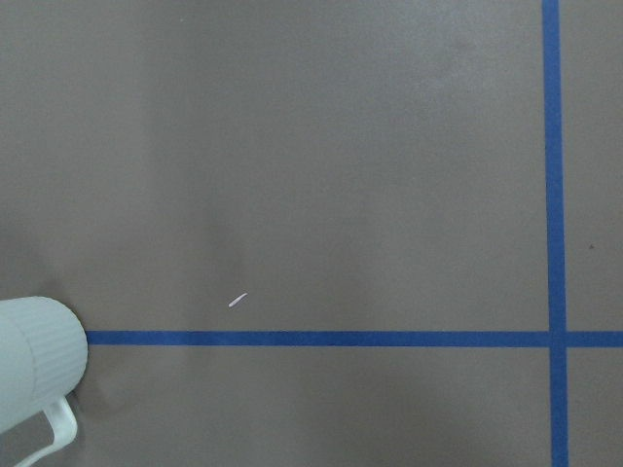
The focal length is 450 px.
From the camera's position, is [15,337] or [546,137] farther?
[546,137]

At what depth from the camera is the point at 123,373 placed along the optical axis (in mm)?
314

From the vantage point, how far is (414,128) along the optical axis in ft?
0.949

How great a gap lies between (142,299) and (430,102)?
9.21 inches

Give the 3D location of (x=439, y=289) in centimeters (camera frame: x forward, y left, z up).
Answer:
(28.7, -8.1, -3.7)

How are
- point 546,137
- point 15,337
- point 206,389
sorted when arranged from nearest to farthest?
1. point 15,337
2. point 546,137
3. point 206,389

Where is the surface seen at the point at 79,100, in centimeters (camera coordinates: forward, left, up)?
(31.8, 16.5, 9.3)

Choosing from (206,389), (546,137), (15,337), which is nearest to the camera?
(15,337)

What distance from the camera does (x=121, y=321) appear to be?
1.031 ft

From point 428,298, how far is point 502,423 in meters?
0.090

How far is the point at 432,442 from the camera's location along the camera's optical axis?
28.8 centimetres

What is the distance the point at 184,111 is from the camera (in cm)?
30.9

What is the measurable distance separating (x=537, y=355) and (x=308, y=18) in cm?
26.2

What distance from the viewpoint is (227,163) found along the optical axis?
0.305 metres

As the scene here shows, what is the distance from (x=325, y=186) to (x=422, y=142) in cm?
6.8

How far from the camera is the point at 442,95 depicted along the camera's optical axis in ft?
0.942

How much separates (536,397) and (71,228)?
330 mm

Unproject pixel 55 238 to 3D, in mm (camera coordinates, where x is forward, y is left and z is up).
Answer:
(321, 183, -5)

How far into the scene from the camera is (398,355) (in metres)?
0.290

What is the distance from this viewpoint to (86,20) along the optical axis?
0.318 meters

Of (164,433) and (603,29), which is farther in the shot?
(164,433)

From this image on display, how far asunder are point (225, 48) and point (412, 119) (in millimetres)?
135

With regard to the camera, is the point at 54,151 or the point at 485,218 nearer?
the point at 485,218
